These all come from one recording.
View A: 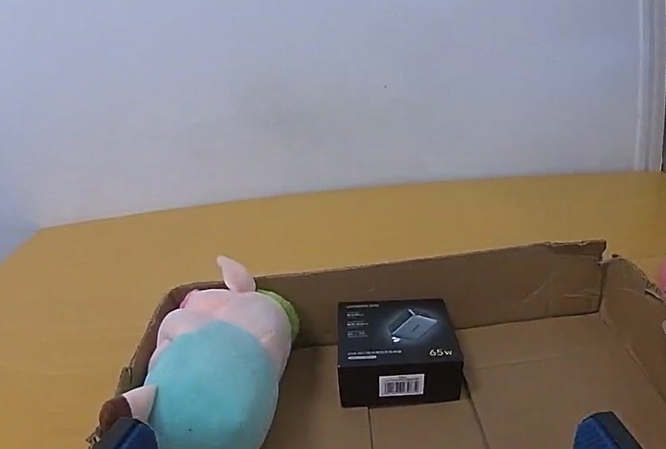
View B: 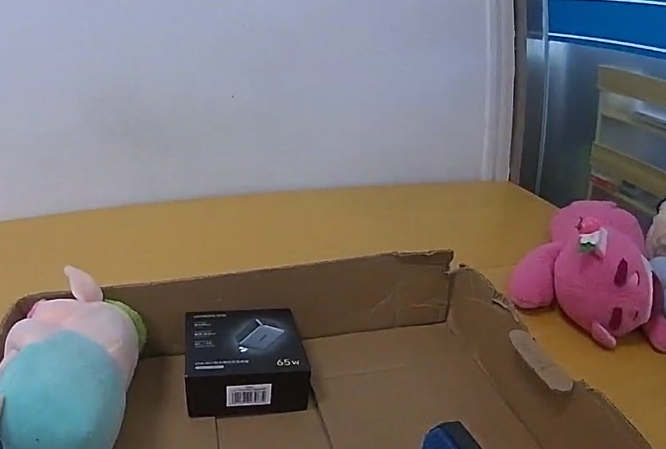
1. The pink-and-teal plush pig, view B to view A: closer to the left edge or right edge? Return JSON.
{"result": "right edge"}
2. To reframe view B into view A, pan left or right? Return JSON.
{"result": "left"}
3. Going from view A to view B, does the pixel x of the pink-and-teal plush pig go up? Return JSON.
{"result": "no"}
